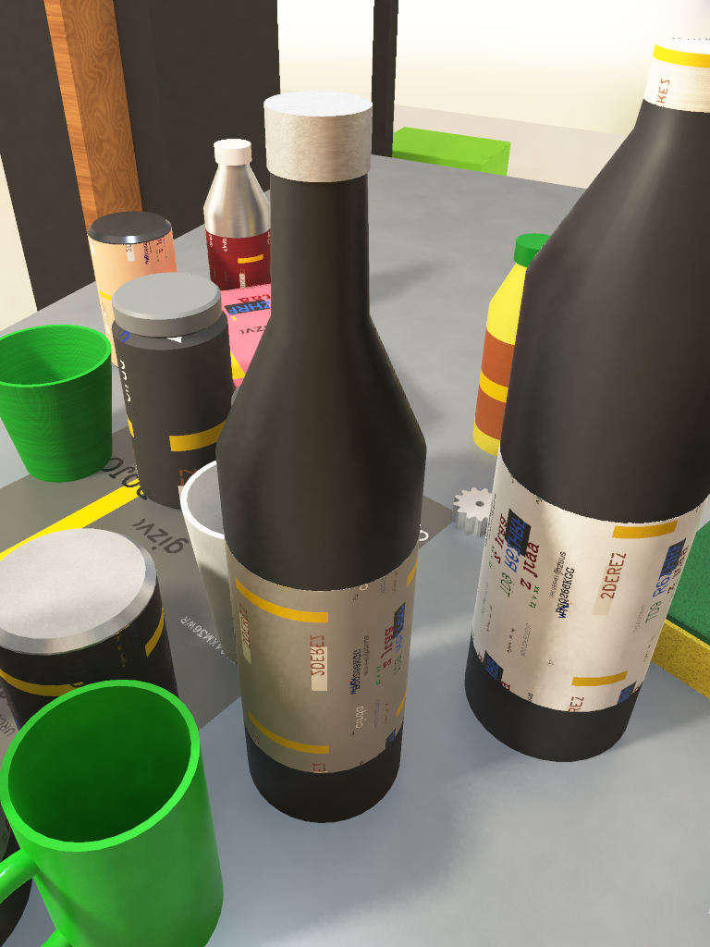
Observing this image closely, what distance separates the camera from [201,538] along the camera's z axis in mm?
384

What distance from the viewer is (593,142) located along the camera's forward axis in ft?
13.915

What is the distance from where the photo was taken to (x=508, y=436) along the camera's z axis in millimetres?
331

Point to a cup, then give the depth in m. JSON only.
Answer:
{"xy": [61, 411], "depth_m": 0.532}

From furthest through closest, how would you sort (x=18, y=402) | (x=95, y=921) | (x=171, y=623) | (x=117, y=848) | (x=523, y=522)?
(x=18, y=402) > (x=171, y=623) > (x=523, y=522) > (x=95, y=921) > (x=117, y=848)

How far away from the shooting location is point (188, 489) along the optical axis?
40.4 cm

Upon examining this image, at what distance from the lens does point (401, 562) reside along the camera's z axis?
11.63 inches

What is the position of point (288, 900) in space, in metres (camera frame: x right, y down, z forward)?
(-0.028, 0.182, 0.346)

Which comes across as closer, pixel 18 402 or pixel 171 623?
pixel 171 623

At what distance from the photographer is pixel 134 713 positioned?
1.038 feet

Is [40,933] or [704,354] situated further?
[40,933]

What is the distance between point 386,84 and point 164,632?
2858mm

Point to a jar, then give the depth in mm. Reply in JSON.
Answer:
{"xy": [172, 376], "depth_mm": 485}

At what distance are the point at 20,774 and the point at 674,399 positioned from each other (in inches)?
10.39

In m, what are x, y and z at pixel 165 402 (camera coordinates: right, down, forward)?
(-0.116, -0.043, 0.495)

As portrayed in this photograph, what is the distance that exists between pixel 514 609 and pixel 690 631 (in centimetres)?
12.3

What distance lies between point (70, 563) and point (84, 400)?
0.215 meters

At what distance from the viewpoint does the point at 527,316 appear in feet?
0.978

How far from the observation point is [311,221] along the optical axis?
0.229 metres
